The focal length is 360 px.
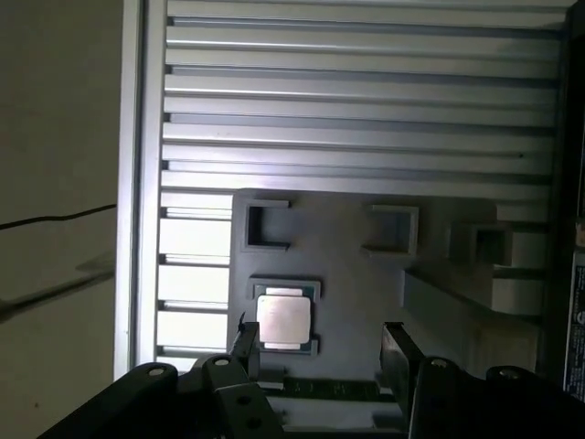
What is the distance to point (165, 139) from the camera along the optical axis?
0.302 metres

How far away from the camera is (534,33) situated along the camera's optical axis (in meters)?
0.293

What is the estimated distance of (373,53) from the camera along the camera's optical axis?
0.296 metres

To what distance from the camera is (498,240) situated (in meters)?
0.263

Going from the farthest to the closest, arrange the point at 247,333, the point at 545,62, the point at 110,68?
the point at 110,68, the point at 545,62, the point at 247,333

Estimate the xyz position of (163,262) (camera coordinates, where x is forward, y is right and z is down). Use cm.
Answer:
(30.7, -11.1, 3.2)

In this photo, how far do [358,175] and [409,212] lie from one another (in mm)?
61

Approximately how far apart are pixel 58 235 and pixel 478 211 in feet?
3.987

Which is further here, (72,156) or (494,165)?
(72,156)

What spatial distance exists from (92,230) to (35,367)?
49.3cm

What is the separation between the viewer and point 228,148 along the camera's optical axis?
0.300 meters

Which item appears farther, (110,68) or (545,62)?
(110,68)

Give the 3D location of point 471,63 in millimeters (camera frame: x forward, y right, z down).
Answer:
(295, 146, -132)

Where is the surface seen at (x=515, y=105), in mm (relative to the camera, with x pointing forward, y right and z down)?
(296, 184, -98)

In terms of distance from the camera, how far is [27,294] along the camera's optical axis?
3.731ft

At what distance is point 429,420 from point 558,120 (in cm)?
30.8

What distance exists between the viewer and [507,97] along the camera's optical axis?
295mm

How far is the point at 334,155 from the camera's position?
300 millimetres

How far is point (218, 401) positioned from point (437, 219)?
252mm

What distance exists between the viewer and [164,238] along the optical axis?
30.4 cm

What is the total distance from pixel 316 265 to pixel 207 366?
0.193m

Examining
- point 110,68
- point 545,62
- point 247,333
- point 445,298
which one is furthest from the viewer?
point 110,68

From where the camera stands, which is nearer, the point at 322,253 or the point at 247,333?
the point at 247,333
